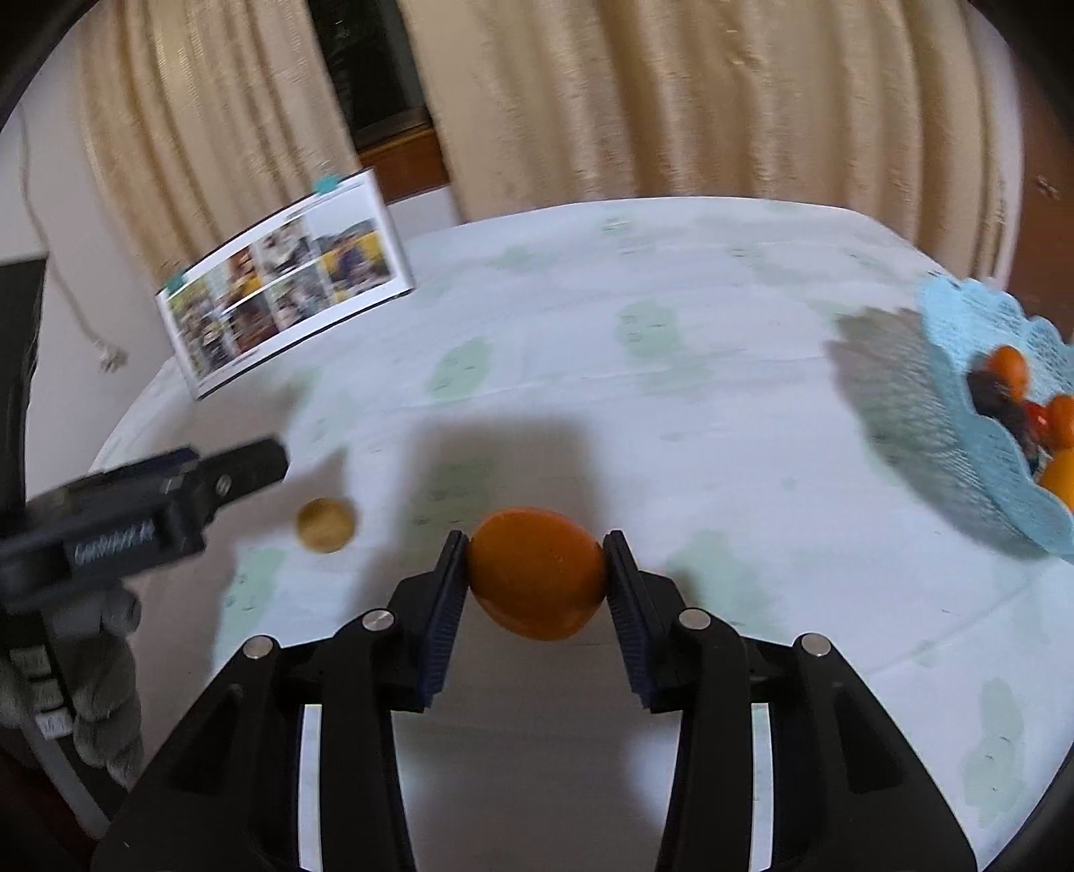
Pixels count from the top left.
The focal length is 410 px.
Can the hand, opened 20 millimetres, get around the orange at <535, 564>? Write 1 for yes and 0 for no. 0
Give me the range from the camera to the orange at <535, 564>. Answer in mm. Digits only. 103
